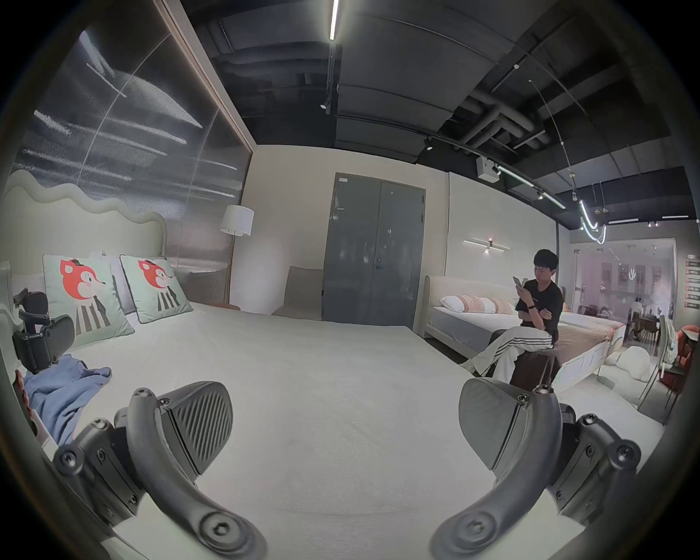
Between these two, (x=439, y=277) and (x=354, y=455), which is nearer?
(x=354, y=455)

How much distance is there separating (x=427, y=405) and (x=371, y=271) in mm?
2563

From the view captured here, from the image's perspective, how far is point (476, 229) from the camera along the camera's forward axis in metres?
3.148

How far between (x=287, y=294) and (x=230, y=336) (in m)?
1.277

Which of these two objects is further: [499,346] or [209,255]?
[209,255]

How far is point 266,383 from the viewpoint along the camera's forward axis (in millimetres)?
521

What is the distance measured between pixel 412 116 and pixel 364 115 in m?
0.586

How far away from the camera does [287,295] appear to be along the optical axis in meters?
2.075

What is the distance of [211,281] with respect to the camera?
2.231 metres

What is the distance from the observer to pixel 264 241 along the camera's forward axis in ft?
9.070

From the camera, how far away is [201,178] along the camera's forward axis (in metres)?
1.656

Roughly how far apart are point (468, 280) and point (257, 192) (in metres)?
3.591

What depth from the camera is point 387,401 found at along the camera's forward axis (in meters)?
0.506

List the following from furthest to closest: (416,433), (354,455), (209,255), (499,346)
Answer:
1. (209,255)
2. (499,346)
3. (416,433)
4. (354,455)

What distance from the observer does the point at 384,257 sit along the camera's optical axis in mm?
3011

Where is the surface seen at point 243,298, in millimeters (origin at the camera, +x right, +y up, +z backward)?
(-1529, -248, -2731)

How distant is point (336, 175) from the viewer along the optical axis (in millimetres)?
2863

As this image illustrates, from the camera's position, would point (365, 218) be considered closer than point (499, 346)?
No

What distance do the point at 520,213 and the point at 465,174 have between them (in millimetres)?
1633

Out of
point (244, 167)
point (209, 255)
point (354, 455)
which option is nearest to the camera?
point (354, 455)

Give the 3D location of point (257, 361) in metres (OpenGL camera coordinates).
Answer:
(-0.321, -0.281, -0.642)

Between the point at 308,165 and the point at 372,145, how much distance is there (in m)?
1.007

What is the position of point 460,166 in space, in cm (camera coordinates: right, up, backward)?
(204.1, 212.3, -310.9)
